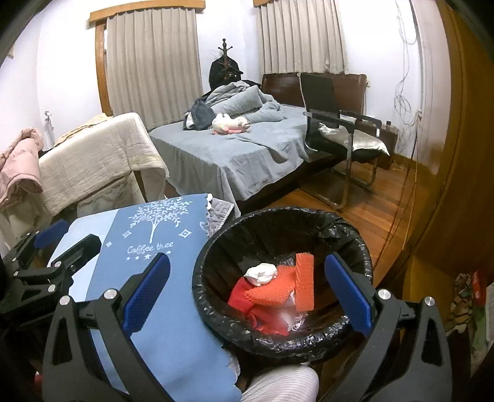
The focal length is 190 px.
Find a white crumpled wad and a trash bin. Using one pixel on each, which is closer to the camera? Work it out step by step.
White crumpled wad: pixel (261, 274), depth ≈ 40.5 cm
Trash bin: pixel (355, 244), depth ≈ 32.8 cm
Depths: 32.8 < 40.5
Closer: trash bin
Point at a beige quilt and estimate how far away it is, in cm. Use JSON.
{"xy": [93, 161], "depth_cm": 61.8}
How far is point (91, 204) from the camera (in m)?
1.587
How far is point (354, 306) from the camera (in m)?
0.070
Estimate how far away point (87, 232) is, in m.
0.458
